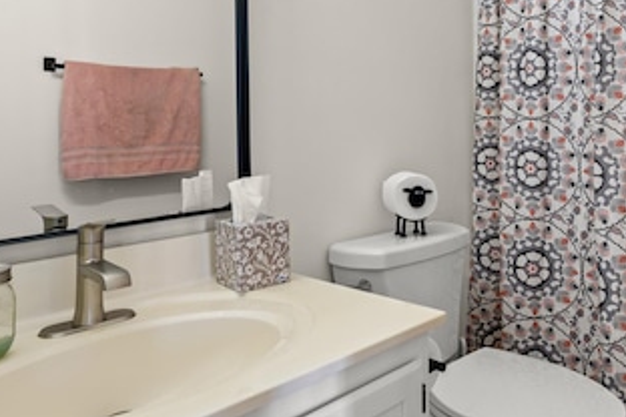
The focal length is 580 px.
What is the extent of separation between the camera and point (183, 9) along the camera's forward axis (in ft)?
4.12

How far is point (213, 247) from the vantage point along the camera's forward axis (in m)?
1.33

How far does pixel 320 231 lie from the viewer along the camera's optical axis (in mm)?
1575

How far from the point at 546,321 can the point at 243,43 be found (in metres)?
1.26

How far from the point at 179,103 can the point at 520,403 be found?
102 centimetres

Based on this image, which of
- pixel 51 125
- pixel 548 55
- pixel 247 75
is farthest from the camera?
pixel 548 55

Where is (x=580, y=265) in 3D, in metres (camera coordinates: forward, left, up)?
(1.68, -0.82, -0.18)

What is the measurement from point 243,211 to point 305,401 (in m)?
0.49

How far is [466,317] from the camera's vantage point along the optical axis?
6.53 ft

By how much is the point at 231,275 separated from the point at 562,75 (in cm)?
114

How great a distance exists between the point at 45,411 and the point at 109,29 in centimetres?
66

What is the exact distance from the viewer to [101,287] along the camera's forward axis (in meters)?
1.06

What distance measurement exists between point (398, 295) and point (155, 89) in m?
0.78

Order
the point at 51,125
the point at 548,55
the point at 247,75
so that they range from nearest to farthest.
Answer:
the point at 51,125, the point at 247,75, the point at 548,55

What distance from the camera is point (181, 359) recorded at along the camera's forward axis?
44.3 inches

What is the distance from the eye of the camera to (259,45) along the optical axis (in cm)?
140

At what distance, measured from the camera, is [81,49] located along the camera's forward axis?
3.75ft

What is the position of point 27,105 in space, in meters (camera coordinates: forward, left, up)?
(1.11, 0.48, 0.19)

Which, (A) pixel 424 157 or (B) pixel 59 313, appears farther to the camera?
(A) pixel 424 157

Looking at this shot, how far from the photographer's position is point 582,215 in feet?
5.39

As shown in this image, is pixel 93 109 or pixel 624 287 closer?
pixel 93 109

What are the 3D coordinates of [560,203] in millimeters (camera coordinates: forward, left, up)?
(1714, -773, 9)

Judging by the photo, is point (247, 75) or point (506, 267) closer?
point (247, 75)
